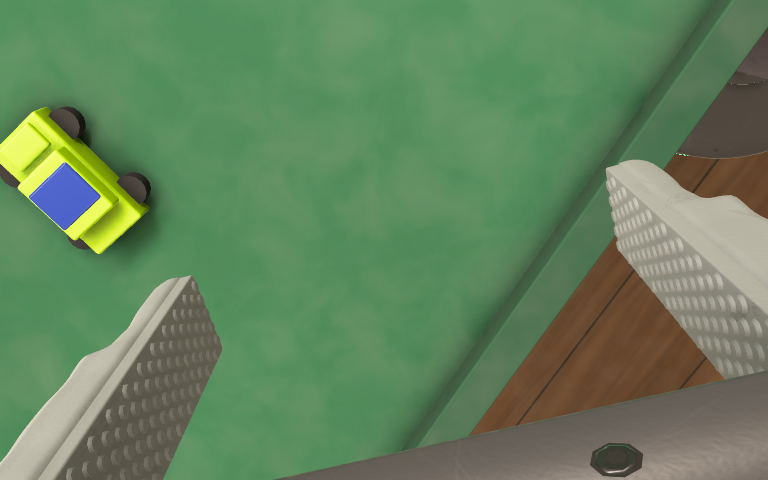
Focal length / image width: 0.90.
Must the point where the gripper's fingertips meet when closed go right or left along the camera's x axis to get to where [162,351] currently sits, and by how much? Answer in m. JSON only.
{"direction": "left", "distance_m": 0.056}

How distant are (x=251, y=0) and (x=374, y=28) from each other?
8.0 cm

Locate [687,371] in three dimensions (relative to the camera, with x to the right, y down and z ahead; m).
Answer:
(0.612, 0.265, 1.401)

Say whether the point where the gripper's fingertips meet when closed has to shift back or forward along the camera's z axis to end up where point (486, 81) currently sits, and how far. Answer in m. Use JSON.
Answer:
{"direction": "forward", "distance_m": 0.275}

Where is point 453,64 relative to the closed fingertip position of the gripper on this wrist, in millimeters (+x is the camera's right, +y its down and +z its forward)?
(40, -122, 271)

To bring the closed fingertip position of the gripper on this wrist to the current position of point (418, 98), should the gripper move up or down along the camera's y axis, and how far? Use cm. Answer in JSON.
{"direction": "up", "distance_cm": 10.1}

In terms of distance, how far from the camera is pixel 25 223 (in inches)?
19.60

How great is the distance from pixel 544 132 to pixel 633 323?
99.7cm

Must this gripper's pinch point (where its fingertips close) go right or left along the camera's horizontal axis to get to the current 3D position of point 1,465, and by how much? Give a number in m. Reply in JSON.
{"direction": "left", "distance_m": 0.071}

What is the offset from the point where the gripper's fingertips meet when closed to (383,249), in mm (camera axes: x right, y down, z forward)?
(-6, 1, 318)

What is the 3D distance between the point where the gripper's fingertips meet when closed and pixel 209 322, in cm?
5.6

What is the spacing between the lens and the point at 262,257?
0.51 m

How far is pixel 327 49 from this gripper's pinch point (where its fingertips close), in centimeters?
30.1

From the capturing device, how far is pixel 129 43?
1.487ft

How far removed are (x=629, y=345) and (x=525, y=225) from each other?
990 millimetres

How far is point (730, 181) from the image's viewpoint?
1.26 meters

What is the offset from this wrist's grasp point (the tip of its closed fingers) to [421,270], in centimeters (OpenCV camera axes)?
(2.2, 1.6, 32.4)

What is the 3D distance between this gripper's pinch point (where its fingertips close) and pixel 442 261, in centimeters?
32.4

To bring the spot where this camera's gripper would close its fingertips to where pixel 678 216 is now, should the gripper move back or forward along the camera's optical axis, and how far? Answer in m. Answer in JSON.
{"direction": "back", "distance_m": 0.049}

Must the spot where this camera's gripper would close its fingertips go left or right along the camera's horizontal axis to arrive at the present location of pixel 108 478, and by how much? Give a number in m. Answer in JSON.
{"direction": "left", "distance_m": 0.055}
